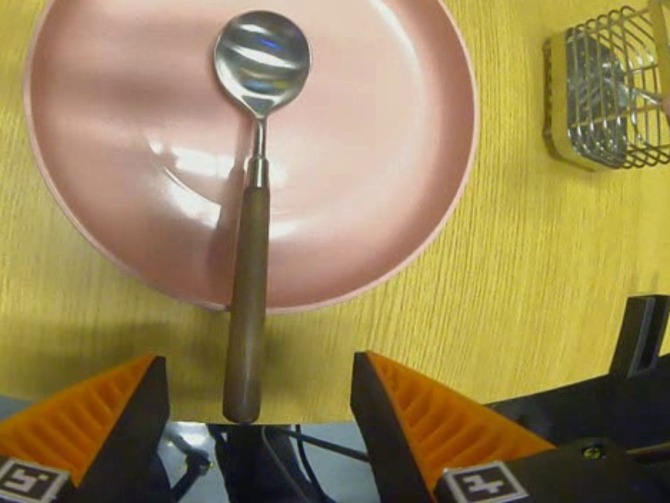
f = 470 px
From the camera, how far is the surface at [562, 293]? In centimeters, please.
Close to 30.3 centimeters.
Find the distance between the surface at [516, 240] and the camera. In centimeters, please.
Depth: 28.0 centimeters.
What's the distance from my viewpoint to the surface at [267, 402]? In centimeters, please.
Roughly 22.5 centimeters from the viewpoint.
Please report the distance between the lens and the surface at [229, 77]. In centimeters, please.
18.7 centimeters or so.
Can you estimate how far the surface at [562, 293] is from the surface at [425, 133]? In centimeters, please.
Around 17.0 centimeters, point to point.
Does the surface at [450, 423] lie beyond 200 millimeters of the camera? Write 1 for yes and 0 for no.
0
